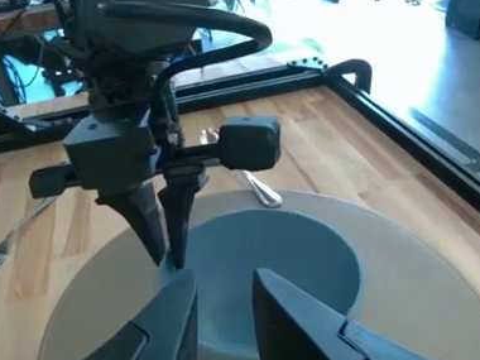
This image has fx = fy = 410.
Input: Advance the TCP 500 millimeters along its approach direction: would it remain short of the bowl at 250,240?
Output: No.
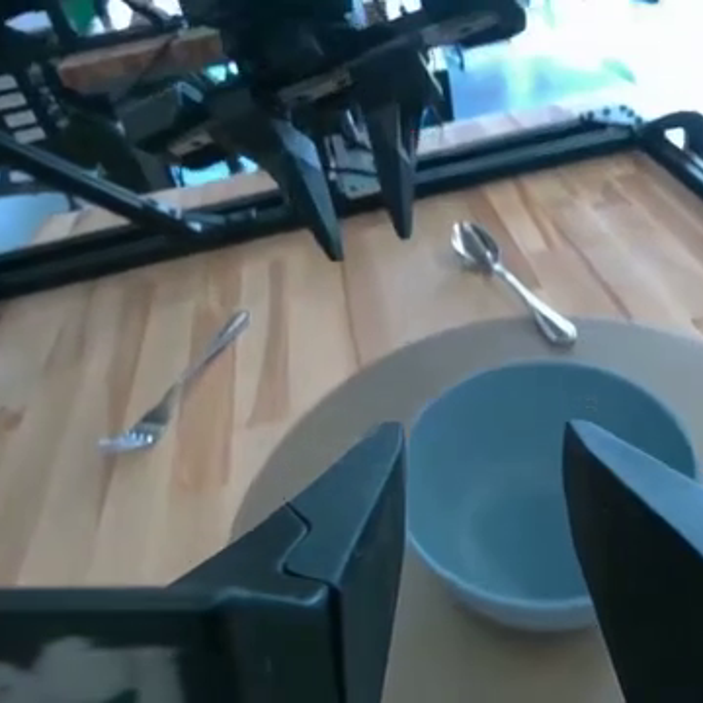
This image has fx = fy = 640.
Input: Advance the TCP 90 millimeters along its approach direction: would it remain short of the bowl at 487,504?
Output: Yes.
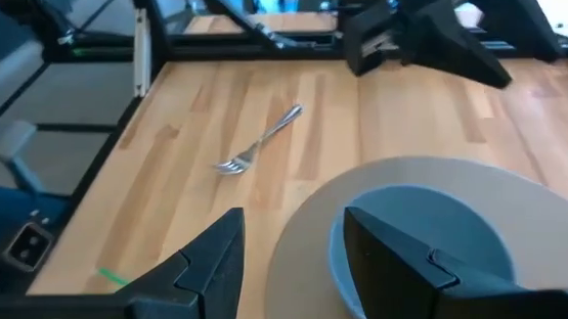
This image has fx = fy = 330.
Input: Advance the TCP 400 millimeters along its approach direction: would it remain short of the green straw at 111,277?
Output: No.
